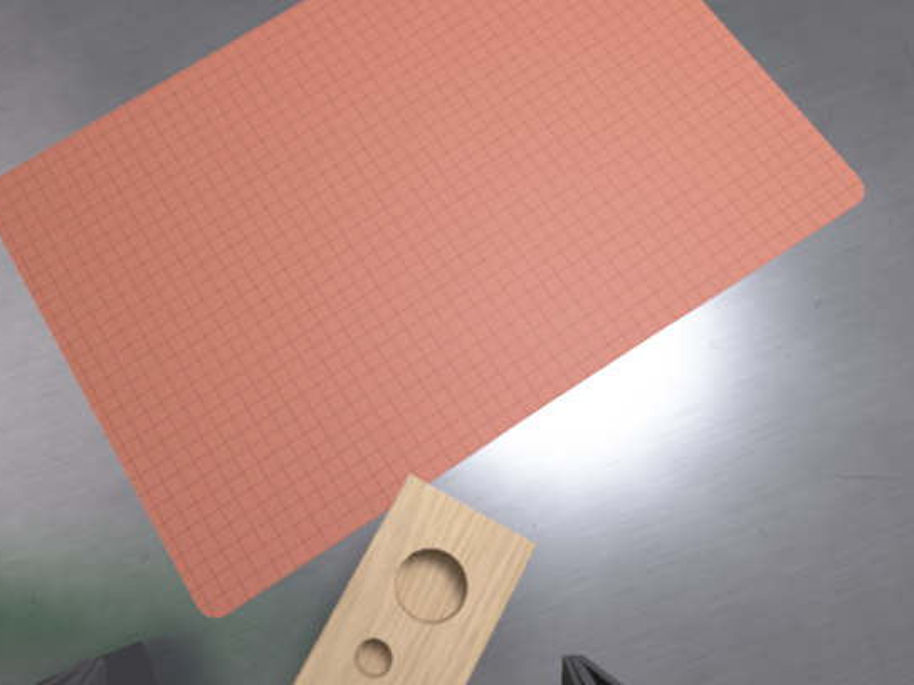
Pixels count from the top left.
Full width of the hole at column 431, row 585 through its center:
2.5 cm
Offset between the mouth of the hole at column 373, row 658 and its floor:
0.9 cm
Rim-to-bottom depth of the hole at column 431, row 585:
1.2 cm
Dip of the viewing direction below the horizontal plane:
75°
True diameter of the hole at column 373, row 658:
1.3 cm
